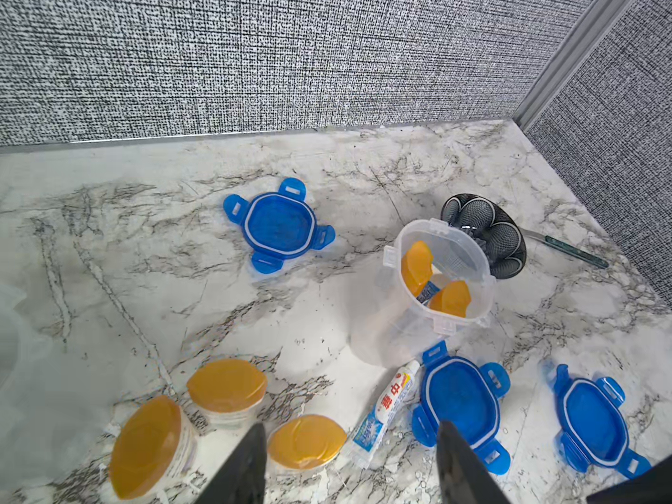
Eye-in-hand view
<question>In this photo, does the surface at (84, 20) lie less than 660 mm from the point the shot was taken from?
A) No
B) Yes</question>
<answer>B</answer>
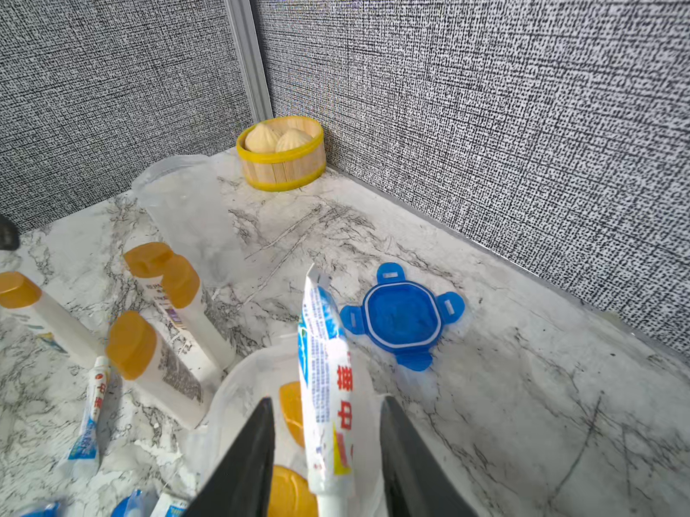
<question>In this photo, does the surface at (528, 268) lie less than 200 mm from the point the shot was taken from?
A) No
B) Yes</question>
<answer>A</answer>
